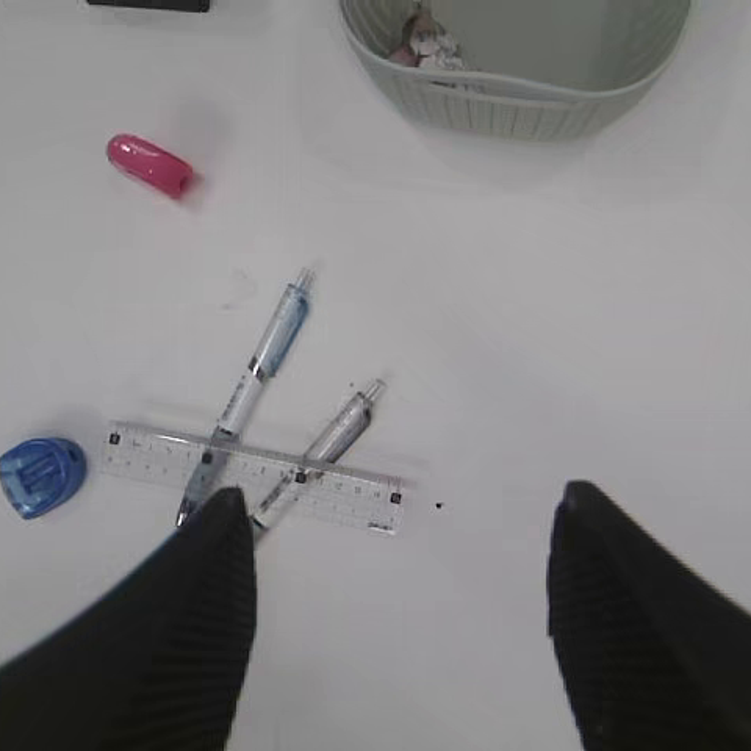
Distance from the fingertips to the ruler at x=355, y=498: 27.8cm.
